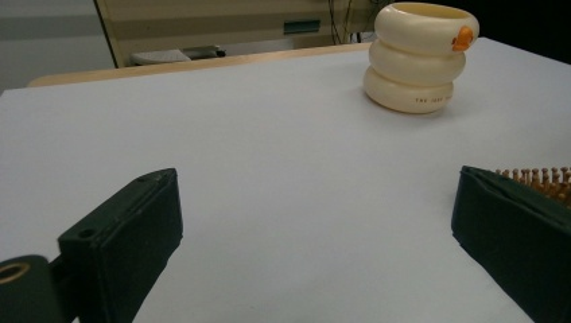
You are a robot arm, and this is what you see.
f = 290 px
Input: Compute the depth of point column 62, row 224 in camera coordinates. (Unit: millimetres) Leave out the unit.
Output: 189
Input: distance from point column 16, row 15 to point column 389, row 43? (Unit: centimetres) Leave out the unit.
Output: 135.2
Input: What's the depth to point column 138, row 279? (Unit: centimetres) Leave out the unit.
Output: 6.8
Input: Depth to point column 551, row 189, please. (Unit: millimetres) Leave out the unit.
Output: 205
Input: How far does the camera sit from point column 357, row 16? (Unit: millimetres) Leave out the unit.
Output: 1631
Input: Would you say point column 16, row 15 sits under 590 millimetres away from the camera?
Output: No
